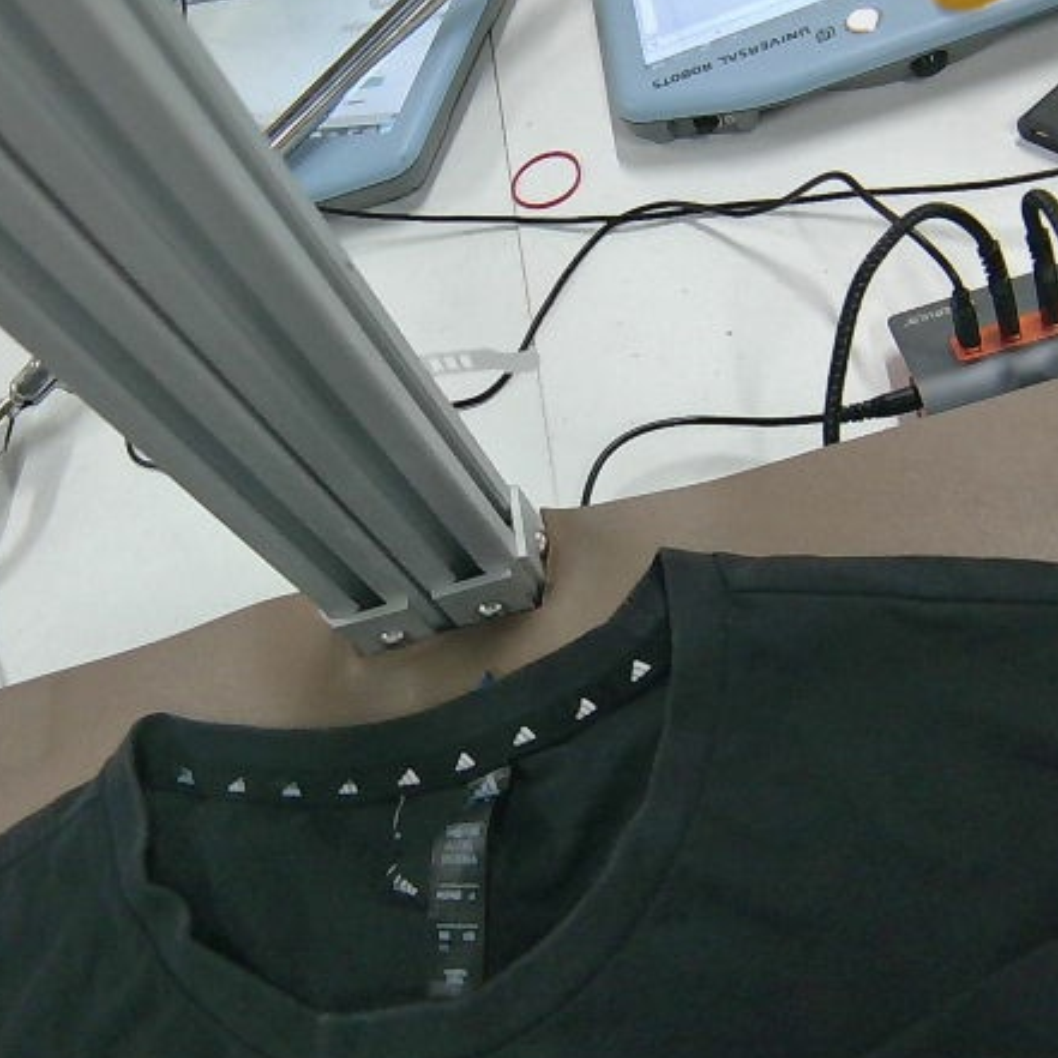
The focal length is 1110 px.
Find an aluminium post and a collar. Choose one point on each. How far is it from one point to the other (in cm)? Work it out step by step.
Aluminium post: pixel (236, 344), depth ≈ 23.3 cm
Collar: pixel (473, 749), depth ≈ 31.8 cm
Offset across the image ≈ 11.3 cm
Depth offset = 31.8 - 23.3 = 8.5 cm
Total distance = √(offset across the image² + depth offset²) = √(11.3² + 8.5²) = 14.1 cm
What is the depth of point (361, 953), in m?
0.30
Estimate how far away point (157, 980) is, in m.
0.32
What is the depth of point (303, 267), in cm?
22.5
